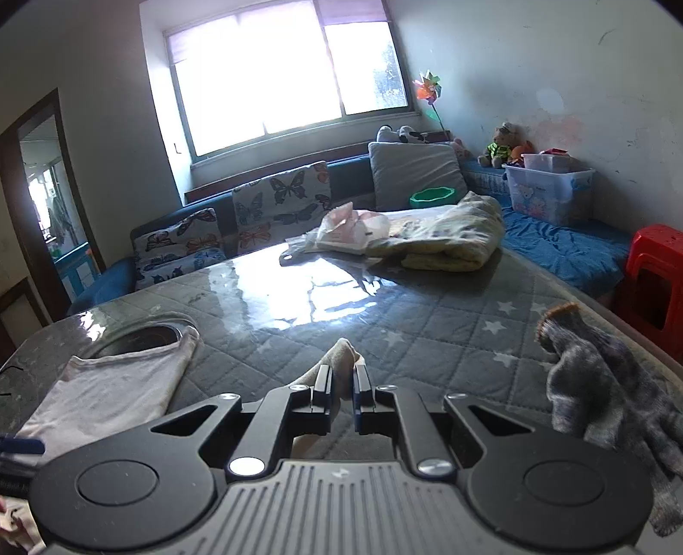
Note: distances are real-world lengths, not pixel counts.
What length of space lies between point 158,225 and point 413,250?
6.302ft

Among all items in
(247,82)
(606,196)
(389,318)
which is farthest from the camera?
(247,82)

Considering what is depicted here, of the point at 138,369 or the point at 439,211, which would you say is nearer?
the point at 138,369

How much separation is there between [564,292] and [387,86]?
2861mm

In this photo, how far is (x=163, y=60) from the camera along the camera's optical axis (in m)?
1.867

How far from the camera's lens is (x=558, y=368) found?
175 mm

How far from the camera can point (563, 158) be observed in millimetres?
1096

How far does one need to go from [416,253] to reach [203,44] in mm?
2918

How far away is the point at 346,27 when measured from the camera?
7.344 feet

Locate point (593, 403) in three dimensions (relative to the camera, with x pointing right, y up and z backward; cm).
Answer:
(16.6, -7.9, -14.9)

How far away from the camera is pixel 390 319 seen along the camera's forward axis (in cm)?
32.2

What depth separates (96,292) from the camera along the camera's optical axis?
4.223 ft

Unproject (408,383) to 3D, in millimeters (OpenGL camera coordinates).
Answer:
(52, -81, -234)

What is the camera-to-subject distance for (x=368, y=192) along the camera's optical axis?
1.970 metres

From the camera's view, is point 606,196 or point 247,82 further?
point 247,82

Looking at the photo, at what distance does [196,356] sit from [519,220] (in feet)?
4.469

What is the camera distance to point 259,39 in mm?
2166
